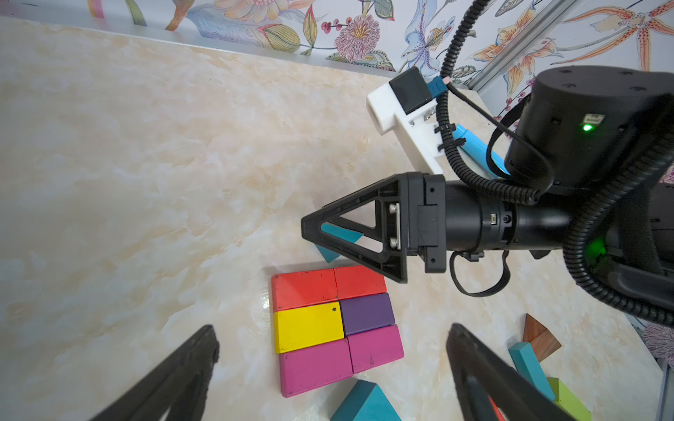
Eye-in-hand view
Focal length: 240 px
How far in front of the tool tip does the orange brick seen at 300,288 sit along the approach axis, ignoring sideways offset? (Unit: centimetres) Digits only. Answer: 9.9
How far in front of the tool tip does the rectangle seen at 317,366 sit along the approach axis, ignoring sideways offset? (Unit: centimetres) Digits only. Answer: 5.6
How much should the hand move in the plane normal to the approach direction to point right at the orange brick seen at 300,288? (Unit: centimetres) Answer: left: 3.0 / down: 7.4
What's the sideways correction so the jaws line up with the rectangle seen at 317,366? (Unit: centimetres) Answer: left: 1.4
